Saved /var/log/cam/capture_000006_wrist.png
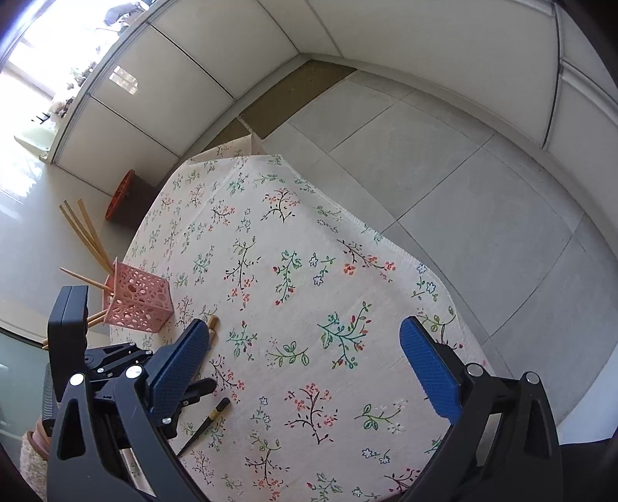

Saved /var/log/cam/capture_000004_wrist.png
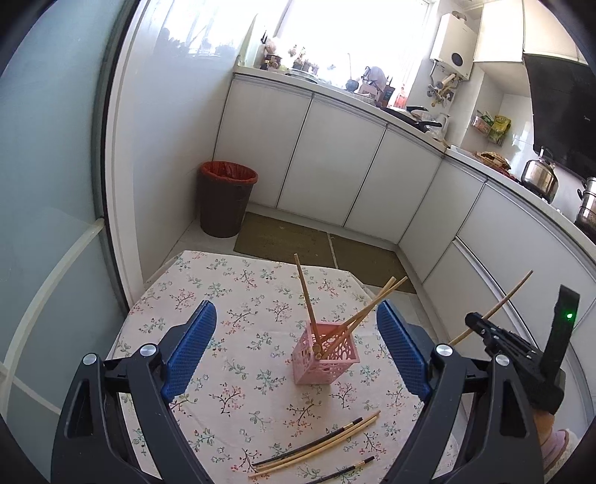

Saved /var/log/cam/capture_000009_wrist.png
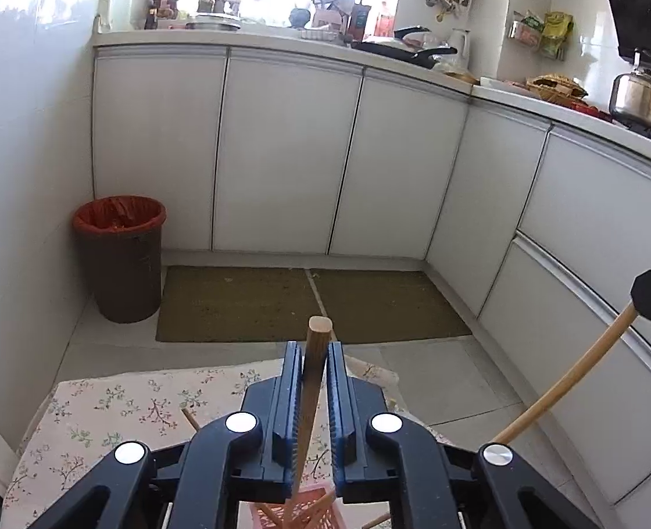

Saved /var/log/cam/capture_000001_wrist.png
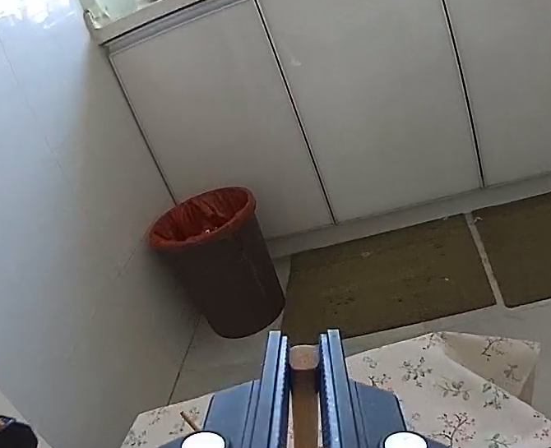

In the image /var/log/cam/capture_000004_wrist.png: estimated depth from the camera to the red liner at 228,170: 105.2 cm
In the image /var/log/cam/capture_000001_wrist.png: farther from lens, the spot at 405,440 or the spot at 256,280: the spot at 256,280
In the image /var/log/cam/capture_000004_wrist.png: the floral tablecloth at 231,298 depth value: 45.4 cm
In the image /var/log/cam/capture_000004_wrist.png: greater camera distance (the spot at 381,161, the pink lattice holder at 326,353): the spot at 381,161
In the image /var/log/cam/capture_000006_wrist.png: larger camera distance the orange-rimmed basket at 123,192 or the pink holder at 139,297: the orange-rimmed basket
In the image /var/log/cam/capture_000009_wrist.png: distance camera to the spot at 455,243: 120.3 cm
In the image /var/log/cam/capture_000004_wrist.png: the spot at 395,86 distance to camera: 134.0 cm
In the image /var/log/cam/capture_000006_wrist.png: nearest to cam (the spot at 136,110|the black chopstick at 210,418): the black chopstick at 210,418
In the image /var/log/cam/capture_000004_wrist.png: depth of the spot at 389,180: 116.4 cm
